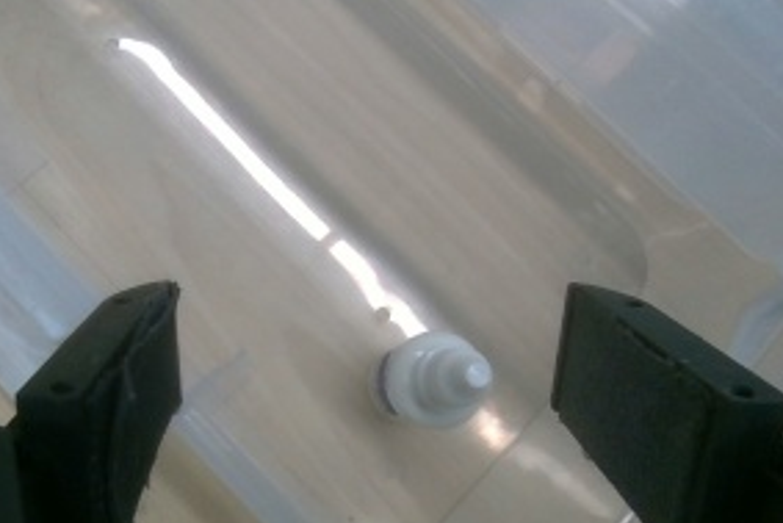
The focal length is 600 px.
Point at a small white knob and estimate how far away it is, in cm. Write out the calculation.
Location: (427, 374)
Edge pixels: (434, 333), (434, 427)
Span in pixels = 427 − 333 = 94 px
Real span ≈ 2.8 cm
Depth = focal length × real span / span in pixels = 600 × 2.8 / 94 = 17.9 cm
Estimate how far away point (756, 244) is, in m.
0.26
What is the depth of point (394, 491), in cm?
23.3
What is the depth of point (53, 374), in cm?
7.1
